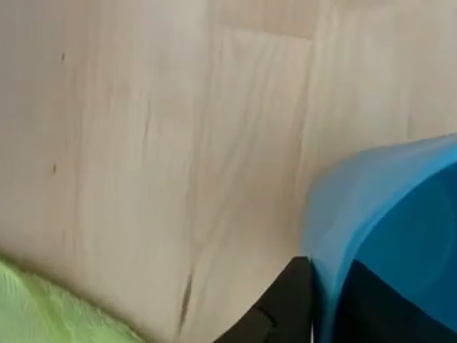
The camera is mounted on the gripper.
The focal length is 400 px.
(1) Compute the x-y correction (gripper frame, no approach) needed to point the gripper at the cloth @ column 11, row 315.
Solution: Move the gripper 12.6 centimetres left and 4.5 centimetres down.
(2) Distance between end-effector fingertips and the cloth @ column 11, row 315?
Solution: The cloth @ column 11, row 315 is 14.2 centimetres away.
